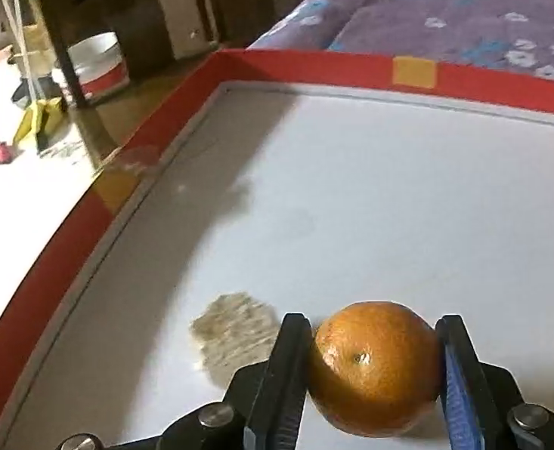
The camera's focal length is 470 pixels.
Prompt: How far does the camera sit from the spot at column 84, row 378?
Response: around 0.163 m

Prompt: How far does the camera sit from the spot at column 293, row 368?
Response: around 0.097 m

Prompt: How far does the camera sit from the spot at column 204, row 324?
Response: around 0.150 m

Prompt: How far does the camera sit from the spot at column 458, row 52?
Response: around 0.320 m

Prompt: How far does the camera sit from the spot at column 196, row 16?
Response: around 1.113 m

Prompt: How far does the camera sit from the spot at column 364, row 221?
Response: around 0.199 m

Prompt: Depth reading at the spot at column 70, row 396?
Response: around 0.158 m

